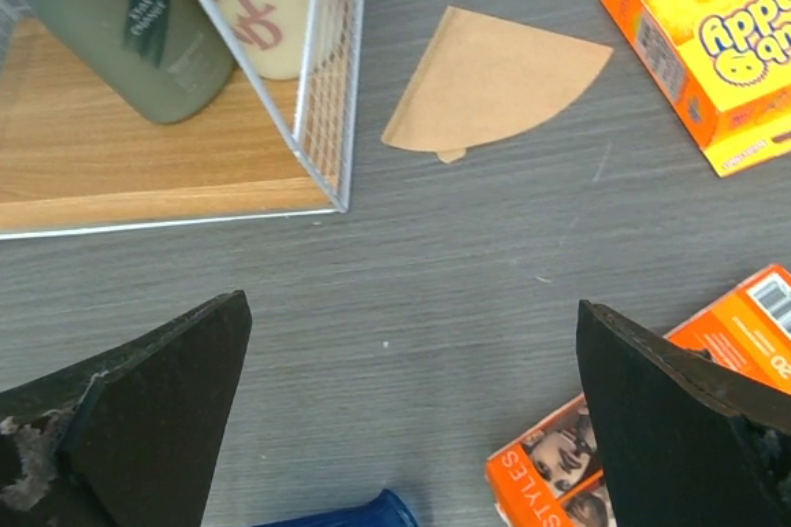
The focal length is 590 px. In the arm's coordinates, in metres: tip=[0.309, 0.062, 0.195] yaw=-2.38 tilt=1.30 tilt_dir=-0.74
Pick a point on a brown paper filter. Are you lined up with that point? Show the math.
Brown paper filter: at (504, 73)
Going straight down, the gripper lands at: (489, 412)
Offset right in the picture ≈ 0.018 m
Offset up in the picture ≈ 0.213 m
Picture right, in the arm's axes = (cos(yaw), sin(yaw)) = (cos(-2.38), sin(-2.38)) = (-0.724, -0.690)
Picture up, in the arm's axes = (-sin(yaw), cos(yaw)) = (0.690, -0.724)
Move = offset right × picture right + offset up × picture up = 0.018 × (-0.724, -0.690) + 0.213 × (0.690, -0.724) = (0.134, -0.167) m
New position = tip + move = (0.309, 0.062) + (0.134, -0.167) = (0.443, -0.105) m
Distance to move = √(0.134² + (-0.167)²) = 0.214 m
Lined up (within 0.02 m)? 0.214 ≥ 0.02, so no
